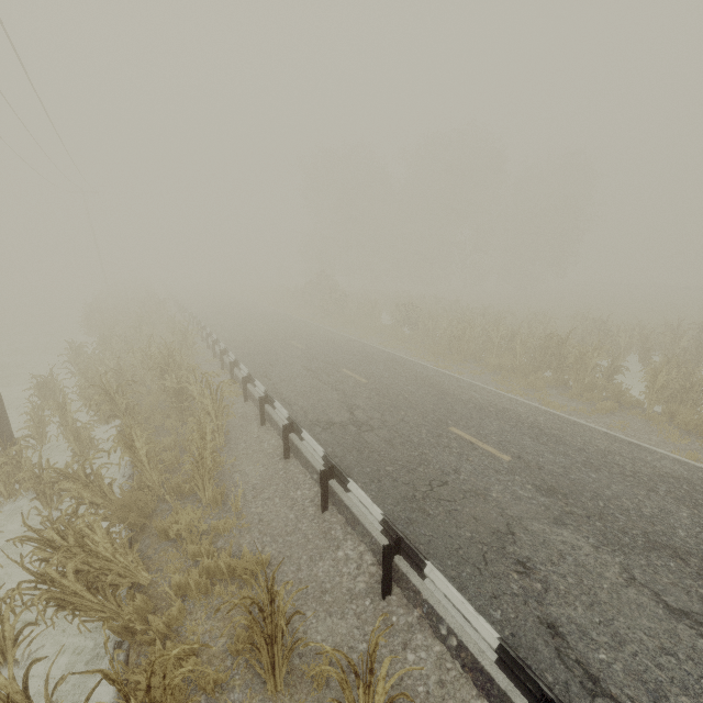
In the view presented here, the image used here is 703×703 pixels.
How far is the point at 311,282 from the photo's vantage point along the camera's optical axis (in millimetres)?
31391

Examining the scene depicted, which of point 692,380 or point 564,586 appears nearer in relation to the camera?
point 564,586

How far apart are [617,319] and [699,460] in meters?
22.7

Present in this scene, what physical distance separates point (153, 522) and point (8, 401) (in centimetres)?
1223

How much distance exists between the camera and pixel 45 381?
38.2 ft

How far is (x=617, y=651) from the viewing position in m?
4.02

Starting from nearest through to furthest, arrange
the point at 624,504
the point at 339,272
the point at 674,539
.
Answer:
the point at 674,539
the point at 624,504
the point at 339,272

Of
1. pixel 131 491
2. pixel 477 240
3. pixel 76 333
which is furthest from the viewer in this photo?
pixel 477 240

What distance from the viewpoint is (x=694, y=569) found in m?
5.01

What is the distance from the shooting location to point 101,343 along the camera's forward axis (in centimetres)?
1492

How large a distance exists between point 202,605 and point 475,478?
5.18 metres

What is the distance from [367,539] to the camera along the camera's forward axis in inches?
229

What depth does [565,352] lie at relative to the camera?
13.4m

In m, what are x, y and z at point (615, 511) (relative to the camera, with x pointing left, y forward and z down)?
(-4.64, 6.17, 2.80)

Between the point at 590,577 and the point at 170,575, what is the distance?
5.89 metres

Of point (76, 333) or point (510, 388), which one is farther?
point (76, 333)

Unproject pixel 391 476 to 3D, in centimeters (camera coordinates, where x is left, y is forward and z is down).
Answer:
(-83, 729, 259)

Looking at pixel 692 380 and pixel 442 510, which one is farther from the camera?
pixel 692 380
